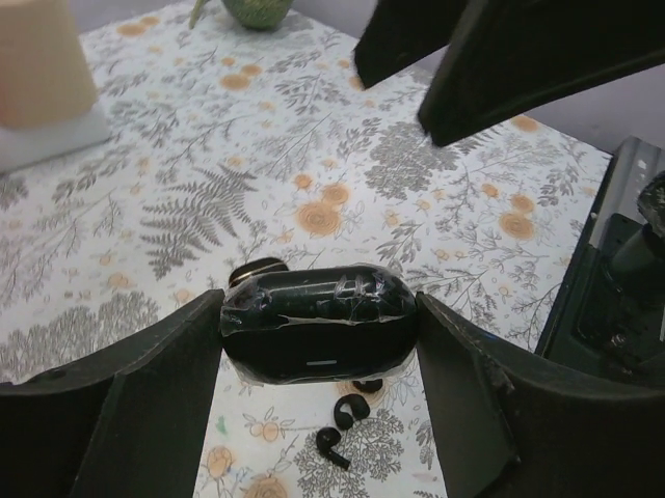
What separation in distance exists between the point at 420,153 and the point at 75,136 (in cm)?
38.9

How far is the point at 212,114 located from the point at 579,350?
0.469 m

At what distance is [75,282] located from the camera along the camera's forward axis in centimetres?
34.0

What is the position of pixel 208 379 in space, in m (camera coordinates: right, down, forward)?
(-0.036, 0.040, 0.128)

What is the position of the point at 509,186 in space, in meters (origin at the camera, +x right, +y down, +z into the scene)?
(0.224, -0.081, 0.490)

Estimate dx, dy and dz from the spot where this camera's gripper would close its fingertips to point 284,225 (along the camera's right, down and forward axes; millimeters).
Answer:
(-39, -45, 258)

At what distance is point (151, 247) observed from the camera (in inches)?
14.63

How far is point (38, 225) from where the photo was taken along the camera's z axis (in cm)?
37.1

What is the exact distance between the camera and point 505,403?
2.98 inches

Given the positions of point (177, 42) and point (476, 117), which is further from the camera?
point (177, 42)

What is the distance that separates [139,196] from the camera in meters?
0.407

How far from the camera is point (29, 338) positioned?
1.007 ft

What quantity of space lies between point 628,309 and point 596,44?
1.242ft

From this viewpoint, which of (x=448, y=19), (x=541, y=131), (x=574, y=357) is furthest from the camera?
(x=541, y=131)

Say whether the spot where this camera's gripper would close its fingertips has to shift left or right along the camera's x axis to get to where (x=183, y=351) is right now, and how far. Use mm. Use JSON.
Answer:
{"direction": "left", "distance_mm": 35}

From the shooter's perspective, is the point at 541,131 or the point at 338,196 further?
the point at 541,131

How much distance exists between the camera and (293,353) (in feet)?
0.423

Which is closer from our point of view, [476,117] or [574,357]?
[476,117]

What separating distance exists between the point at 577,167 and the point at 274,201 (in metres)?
0.403

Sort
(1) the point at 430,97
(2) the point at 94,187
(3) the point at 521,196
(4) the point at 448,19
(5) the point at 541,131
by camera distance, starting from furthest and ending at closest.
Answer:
(5) the point at 541,131 → (3) the point at 521,196 → (2) the point at 94,187 → (4) the point at 448,19 → (1) the point at 430,97

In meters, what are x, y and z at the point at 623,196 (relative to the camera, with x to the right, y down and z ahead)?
(0.372, -0.070, 0.500)

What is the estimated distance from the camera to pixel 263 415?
0.966 feet

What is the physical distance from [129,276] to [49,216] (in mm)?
110

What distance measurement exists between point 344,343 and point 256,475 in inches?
7.61

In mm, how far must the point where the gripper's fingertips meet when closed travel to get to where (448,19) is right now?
135

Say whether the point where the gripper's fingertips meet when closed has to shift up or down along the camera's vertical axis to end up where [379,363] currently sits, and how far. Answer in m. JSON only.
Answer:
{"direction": "down", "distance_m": 0.018}

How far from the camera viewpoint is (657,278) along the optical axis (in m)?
0.366
